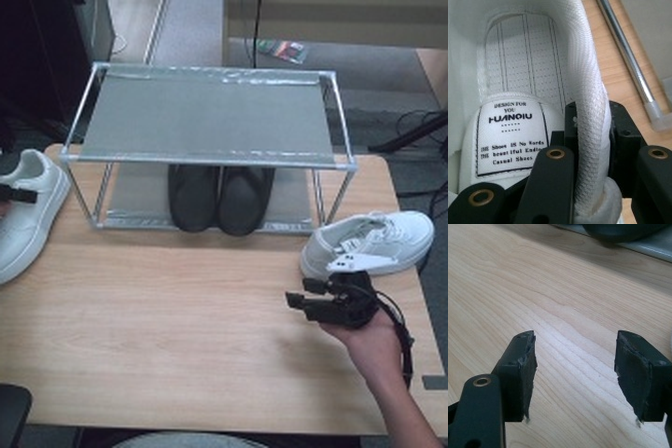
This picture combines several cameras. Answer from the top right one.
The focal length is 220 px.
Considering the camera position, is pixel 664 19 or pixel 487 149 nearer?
pixel 487 149

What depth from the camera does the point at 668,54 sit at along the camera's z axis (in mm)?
229

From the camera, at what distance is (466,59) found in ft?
0.497

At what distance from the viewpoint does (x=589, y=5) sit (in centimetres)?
22.5

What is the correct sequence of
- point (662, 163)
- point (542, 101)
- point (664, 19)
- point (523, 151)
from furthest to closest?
point (664, 19) > point (542, 101) > point (523, 151) > point (662, 163)

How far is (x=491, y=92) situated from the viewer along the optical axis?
159mm

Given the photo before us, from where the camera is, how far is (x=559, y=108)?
0.511ft

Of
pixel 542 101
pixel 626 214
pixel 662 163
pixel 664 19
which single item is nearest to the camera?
pixel 662 163

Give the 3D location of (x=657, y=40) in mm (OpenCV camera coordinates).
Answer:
(102, -75, 231)

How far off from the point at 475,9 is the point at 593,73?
0.115 m

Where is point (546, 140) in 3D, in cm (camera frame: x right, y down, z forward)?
(-0.8, 1.6, 12.4)

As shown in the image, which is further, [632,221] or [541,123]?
[632,221]

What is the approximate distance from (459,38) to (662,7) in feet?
0.717

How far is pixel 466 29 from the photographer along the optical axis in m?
0.153

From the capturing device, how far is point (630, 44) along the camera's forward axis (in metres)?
0.223

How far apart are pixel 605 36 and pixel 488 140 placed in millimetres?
156

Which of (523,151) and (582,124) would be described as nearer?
(582,124)

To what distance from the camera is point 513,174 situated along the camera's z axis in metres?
0.109

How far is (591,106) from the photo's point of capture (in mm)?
83

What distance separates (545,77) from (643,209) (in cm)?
11.4

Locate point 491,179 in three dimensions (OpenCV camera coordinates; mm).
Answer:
(-32, 32, 107)

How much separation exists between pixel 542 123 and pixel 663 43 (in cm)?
17.4
